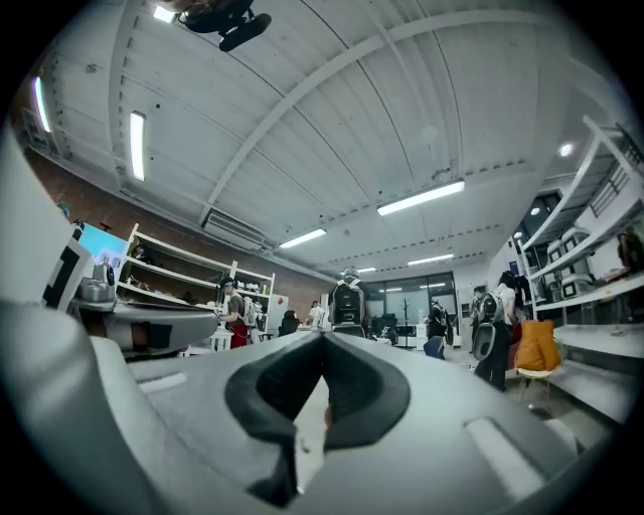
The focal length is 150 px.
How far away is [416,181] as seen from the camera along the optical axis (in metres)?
1.926

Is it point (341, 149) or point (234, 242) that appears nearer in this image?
point (341, 149)

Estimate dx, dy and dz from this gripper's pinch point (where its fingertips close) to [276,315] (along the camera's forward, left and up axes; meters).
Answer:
(3.574, 1.198, -1.500)

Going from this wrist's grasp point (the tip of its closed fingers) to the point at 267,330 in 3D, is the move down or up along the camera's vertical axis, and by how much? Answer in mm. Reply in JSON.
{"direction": "down", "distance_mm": 1768}

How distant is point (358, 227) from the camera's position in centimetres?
321.5

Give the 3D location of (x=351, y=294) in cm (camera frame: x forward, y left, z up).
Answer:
(150.2, -29.6, -39.5)

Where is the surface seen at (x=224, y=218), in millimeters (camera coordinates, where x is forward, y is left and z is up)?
(2952, 2158, 815)

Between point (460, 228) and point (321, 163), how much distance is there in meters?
3.377

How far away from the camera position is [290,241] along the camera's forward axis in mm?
3313

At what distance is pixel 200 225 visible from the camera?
3.235 metres

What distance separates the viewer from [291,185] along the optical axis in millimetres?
2268

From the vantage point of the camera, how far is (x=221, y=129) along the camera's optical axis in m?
1.311

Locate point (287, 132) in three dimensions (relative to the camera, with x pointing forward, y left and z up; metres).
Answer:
(1.453, 0.413, 1.443)

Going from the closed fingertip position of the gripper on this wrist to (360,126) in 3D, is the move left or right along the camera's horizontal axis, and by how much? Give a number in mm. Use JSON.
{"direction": "right", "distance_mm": 426}

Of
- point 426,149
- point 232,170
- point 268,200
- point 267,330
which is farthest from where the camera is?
point 267,330

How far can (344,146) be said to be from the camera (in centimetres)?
159.8

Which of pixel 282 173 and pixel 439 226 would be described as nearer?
pixel 282 173

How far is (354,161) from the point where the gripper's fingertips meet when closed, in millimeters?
2173

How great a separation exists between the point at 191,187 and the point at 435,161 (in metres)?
4.016

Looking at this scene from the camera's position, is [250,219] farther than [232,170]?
Yes

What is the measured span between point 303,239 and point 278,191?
1128 mm

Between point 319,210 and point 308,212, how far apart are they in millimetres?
233

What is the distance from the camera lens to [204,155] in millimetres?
1620

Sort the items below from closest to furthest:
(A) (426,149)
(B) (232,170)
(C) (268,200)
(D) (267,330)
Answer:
(A) (426,149), (B) (232,170), (C) (268,200), (D) (267,330)

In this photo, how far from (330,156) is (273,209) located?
1.596m

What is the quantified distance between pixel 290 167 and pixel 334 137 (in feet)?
2.476

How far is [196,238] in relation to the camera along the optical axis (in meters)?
3.225
